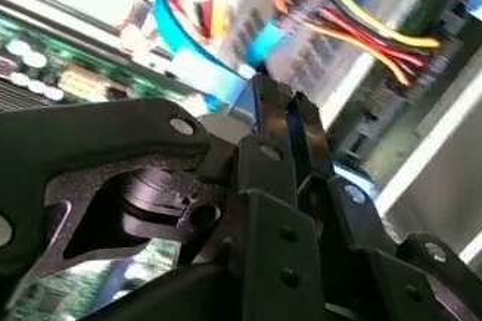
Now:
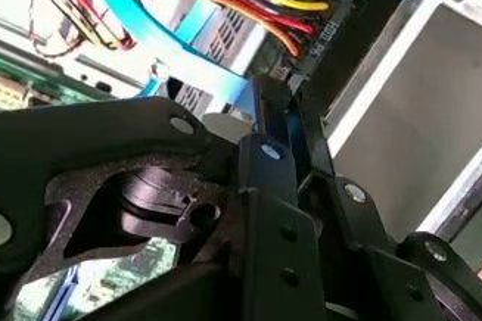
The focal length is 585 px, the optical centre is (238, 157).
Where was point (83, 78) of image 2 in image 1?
[151, 66]
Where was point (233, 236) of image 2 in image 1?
on the gripper
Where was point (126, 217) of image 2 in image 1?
on the gripper
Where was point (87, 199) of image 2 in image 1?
on the gripper
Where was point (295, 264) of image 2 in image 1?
on the gripper
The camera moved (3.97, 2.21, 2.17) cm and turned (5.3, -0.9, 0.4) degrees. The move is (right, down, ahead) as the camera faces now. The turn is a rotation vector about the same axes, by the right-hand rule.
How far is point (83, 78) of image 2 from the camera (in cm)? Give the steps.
In image 1: (151, 66)
Lens distortion: small
Without the rotation = (151, 66) rotated by (-5.3, 0.9, -0.4) degrees = (161, 121)
Disparity in x = 161 − 83 = 78 px
Pixels from centre = 161 − 238 = -77 px
Depth = (focal length × move right − pixels from centre × move ahead) ÷ disparity = (585 × 3.97 − (-77) × 2.17) ÷ 78 = (2322.45 − (-167.09)) ÷ 78 = 2489.54 ÷ 78 = 31.9 cm
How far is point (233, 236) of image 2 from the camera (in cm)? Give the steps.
In image 1: it moves with the camera, so can't triangulate
Depth by eye ≈ 9.4 cm
